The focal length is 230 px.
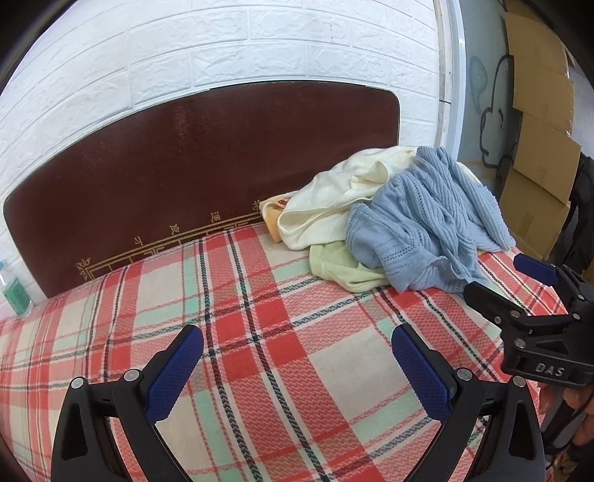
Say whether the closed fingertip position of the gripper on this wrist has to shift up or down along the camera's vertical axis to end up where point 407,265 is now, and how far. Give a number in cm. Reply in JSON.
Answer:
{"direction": "up", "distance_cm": 2.7}

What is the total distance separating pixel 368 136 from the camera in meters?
0.391

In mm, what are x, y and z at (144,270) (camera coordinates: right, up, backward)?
(-247, -19, -311)

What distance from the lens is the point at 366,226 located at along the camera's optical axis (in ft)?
0.869

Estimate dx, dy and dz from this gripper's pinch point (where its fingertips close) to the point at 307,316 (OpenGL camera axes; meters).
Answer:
(0.012, -0.030, -0.119)

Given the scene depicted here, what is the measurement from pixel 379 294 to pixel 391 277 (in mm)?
30

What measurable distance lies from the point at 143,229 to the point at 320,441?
1.200 feet

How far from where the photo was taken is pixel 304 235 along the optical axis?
31.9 cm

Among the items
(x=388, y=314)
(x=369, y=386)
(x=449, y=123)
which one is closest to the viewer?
(x=369, y=386)

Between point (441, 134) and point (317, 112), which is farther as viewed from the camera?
point (441, 134)

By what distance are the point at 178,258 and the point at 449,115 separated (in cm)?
83.7

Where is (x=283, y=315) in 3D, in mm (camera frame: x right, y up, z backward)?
(-16, -64, -252)

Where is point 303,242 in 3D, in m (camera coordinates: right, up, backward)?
(0.009, 0.023, -0.320)

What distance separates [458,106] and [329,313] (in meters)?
0.762

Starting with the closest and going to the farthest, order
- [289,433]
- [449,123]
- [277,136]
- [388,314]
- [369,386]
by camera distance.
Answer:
[289,433], [369,386], [388,314], [277,136], [449,123]

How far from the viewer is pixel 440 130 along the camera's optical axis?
520 mm

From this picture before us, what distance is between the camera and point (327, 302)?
0.263 meters

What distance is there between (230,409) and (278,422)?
0.150 feet

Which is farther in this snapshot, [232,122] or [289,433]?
[232,122]

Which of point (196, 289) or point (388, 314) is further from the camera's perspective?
point (196, 289)

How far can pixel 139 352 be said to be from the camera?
205 millimetres

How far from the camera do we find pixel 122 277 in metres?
0.301

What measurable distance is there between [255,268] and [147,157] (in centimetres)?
22.5

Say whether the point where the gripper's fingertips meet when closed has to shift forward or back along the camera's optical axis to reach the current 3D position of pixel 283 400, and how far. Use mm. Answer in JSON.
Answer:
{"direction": "forward", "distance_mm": 46}

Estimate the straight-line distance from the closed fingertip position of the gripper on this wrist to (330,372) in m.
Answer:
0.102

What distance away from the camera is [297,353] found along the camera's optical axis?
21.4 cm

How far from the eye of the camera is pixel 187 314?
0.251 meters
